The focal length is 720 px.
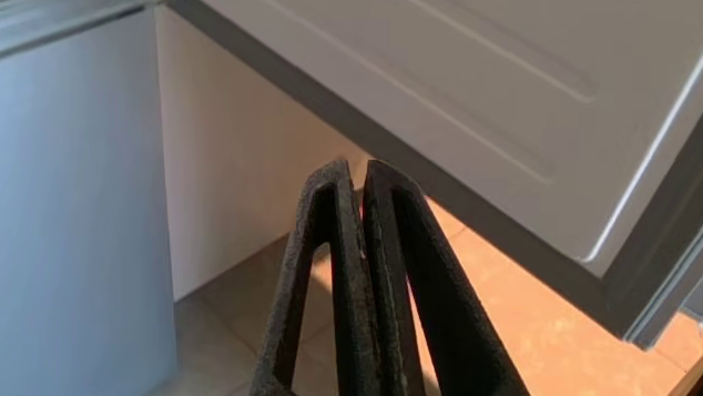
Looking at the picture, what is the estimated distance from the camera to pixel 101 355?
1040 mm

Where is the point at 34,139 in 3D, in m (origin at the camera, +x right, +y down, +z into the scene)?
(-0.330, -0.062, 0.723)

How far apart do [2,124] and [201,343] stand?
0.737 metres

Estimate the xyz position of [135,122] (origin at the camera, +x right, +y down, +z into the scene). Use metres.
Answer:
(-0.252, -0.088, 0.819)

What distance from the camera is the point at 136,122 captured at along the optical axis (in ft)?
2.689

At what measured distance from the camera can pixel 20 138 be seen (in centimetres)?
70.9

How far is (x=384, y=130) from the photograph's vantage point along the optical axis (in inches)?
18.19

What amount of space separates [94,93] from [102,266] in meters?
0.273

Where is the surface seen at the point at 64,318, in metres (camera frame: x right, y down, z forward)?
(-0.382, 0.160, 0.926)

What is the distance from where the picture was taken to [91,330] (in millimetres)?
984

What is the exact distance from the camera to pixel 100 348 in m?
1.028

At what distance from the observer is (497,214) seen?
428mm

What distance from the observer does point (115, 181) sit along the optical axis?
0.850 metres

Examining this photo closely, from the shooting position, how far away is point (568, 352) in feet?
4.805
